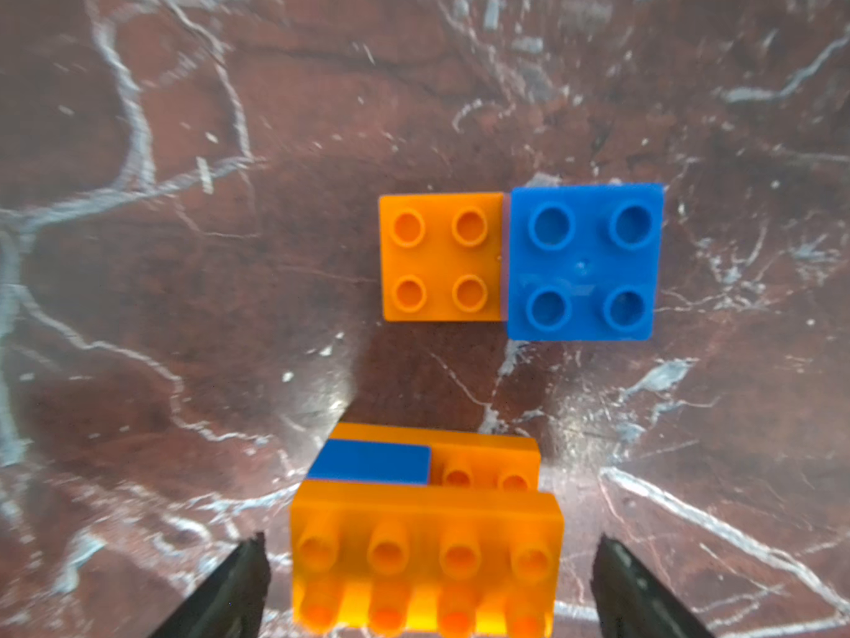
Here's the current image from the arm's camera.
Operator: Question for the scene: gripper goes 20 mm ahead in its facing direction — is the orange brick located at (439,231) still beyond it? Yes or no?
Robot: yes
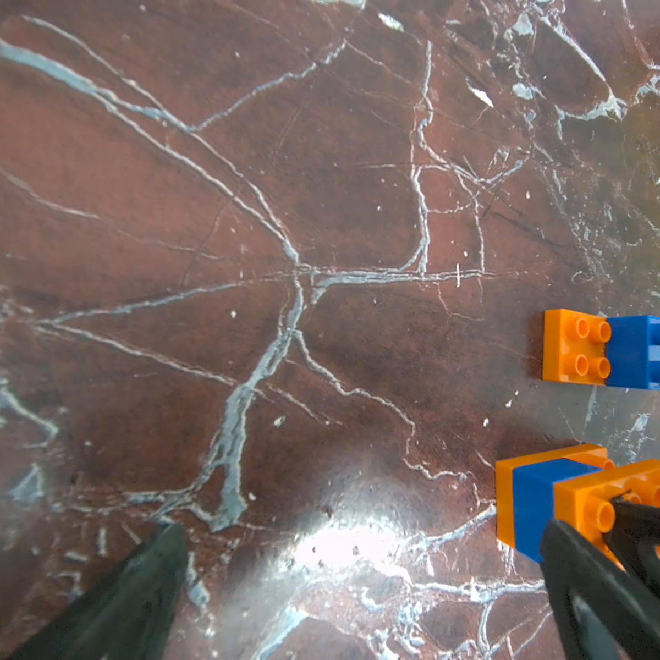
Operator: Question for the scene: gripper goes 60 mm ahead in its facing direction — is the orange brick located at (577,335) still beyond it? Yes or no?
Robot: yes
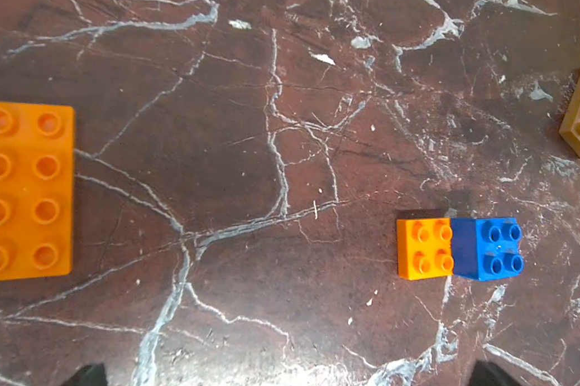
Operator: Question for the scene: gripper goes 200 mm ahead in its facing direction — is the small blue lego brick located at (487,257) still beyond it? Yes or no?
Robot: no
